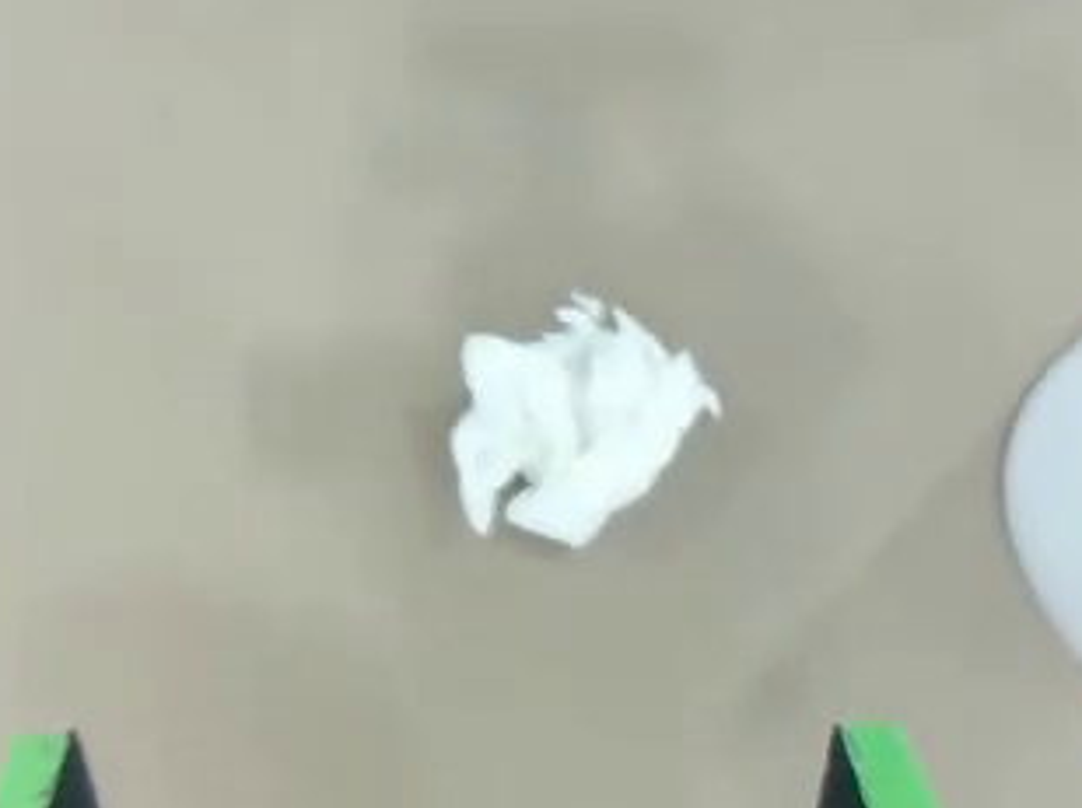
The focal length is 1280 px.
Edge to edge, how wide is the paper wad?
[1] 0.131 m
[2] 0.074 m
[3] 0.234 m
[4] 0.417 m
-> 2
